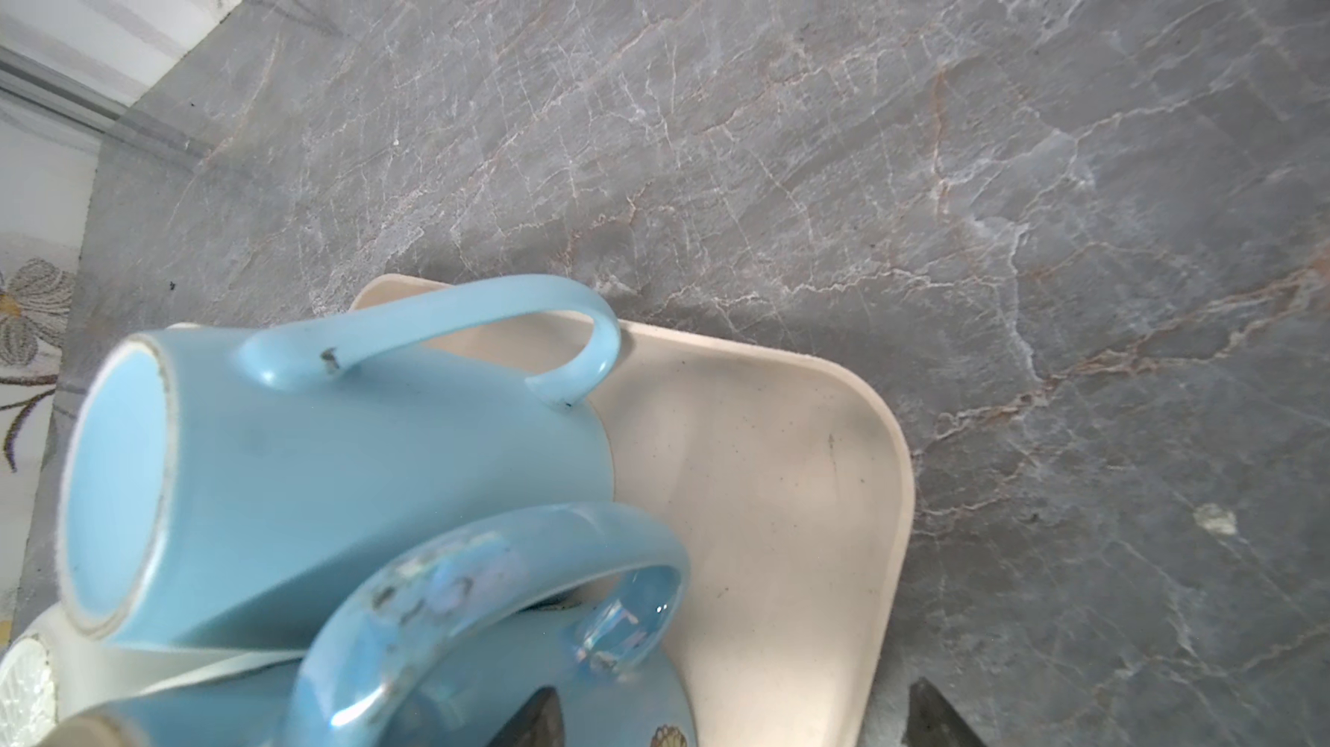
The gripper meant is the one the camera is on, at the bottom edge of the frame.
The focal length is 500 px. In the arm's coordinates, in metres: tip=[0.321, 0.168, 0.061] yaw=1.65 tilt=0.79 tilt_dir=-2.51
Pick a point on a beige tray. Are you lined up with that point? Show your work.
Beige tray: at (758, 445)
Where the gripper would land if lowered straight down: (812, 664)
Error right in the picture ≈ -0.016 m
Error up in the picture ≈ 0.058 m
Picture right, in the arm's axes = (cos(yaw), sin(yaw)) = (cos(1.65), sin(1.65)) = (-0.079, 0.997)
Picture up, in the arm's axes = (-sin(yaw), cos(yaw)) = (-0.997, -0.079)
Move = error right · picture right + error up · picture up = -0.016 · (-0.079, 0.997) + 0.058 · (-0.997, -0.079) = (-0.057, -0.021) m
Goal = tip + move = (0.321, 0.168) + (-0.057, -0.021) = (0.264, 0.147) m
Distance to move = √((-0.057)² + (-0.021)²) = 0.061 m
Lined up (within 0.02 m)? 0.061 ≥ 0.02, so no
